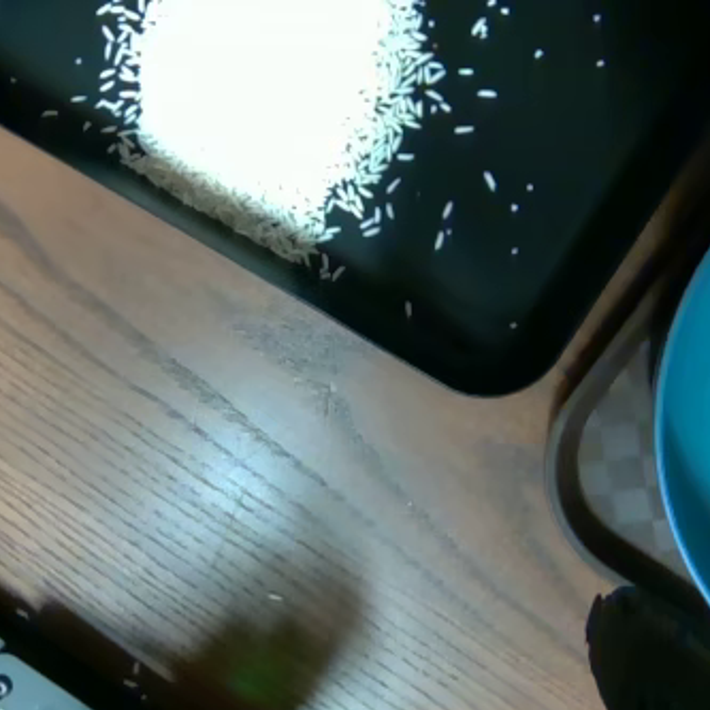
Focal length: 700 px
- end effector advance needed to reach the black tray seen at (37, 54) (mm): 234
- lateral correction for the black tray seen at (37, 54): left
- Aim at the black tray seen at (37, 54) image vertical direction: up
